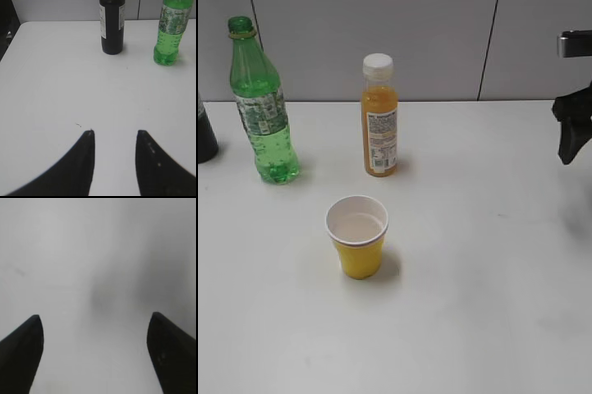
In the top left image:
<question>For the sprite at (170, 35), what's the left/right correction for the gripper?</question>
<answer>Right 12.2 cm</answer>
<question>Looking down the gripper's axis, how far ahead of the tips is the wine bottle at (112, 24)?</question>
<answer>Approx. 39.7 cm</answer>
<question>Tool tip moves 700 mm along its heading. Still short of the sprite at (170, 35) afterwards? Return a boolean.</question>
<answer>False</answer>
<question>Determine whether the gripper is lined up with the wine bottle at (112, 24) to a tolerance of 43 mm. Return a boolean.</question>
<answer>False</answer>
